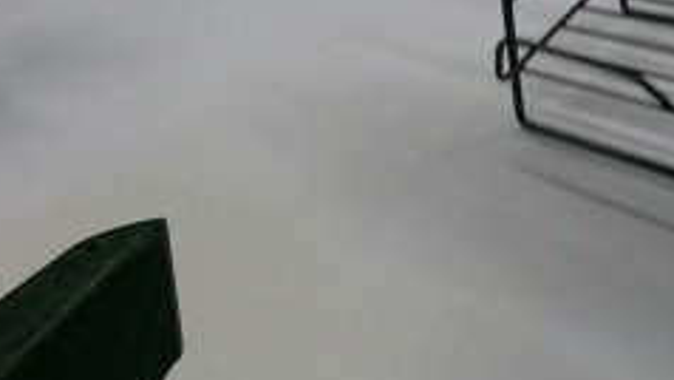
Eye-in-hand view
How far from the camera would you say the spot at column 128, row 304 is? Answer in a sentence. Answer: Relative to the camera, the spot at column 128, row 304 sits at a depth of 82 millimeters.
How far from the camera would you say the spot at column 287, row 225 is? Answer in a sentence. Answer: Relative to the camera, the spot at column 287, row 225 sits at a depth of 276 millimeters.
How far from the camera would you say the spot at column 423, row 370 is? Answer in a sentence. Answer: Relative to the camera, the spot at column 423, row 370 sits at a depth of 208 millimeters.
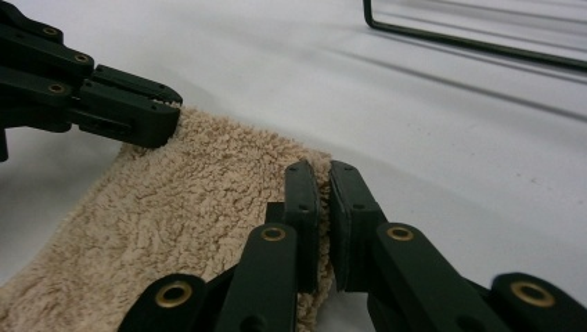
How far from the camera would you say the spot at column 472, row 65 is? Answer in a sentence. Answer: Relative to the camera, the spot at column 472, row 65 sits at a depth of 147 millimeters.
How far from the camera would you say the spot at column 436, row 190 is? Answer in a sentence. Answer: Relative to the camera, the spot at column 436, row 190 sits at a depth of 123 millimeters.
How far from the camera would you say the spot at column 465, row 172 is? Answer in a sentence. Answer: Relative to the camera, the spot at column 465, row 172 sits at a depth of 123 millimeters.
